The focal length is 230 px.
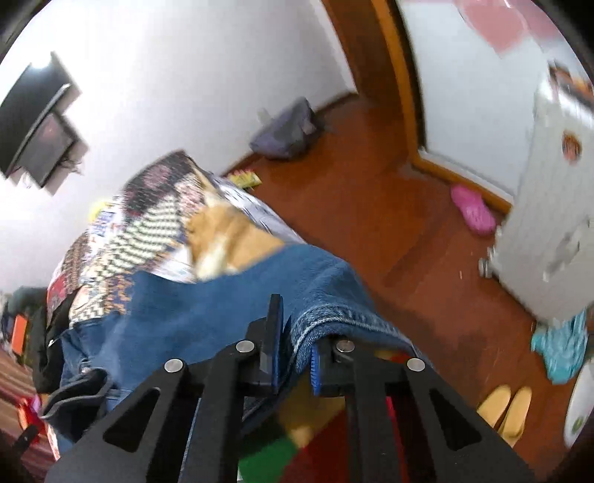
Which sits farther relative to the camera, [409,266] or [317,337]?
[409,266]

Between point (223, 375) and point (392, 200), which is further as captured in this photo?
point (392, 200)

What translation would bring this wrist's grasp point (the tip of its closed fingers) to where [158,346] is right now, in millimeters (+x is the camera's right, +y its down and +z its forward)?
(-111, 48, 27)

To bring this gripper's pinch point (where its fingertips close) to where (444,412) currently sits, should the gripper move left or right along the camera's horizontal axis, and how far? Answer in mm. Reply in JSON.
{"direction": "right", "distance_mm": 47}

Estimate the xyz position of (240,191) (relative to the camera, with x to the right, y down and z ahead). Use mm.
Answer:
(-147, -162, 653)

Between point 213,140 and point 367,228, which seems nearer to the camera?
point 367,228

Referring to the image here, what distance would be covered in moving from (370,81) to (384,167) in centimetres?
91.4

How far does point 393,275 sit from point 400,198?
0.373 meters

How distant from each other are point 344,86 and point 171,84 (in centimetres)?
137.7

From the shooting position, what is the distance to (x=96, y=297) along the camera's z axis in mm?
356

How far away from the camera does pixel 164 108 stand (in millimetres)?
1037

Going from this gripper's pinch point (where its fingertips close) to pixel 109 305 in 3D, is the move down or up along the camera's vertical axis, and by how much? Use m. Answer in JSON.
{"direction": "down", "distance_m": 0.082}

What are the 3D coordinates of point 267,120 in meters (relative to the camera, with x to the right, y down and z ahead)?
(-0.158, -0.895, 1.456)

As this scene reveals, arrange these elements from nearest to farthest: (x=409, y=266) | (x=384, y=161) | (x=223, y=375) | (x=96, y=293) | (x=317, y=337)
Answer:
(x=223, y=375) < (x=317, y=337) < (x=96, y=293) < (x=409, y=266) < (x=384, y=161)

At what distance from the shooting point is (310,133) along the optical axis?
1.330 metres

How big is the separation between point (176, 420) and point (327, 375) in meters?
0.052

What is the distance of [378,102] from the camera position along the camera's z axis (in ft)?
4.774

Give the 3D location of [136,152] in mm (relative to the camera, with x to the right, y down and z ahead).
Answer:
(-939, -569, 1088)

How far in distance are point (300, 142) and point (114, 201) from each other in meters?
1.045

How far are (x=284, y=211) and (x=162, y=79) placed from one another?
1.094 metres

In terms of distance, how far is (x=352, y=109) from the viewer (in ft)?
5.013

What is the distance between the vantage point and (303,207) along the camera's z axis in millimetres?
1079

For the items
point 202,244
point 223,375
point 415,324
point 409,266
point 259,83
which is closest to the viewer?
point 223,375

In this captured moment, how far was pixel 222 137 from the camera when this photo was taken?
136.2 cm

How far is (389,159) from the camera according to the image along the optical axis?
106.2 centimetres

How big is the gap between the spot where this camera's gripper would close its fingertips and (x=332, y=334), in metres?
0.045

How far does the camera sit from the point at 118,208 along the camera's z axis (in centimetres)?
57.1
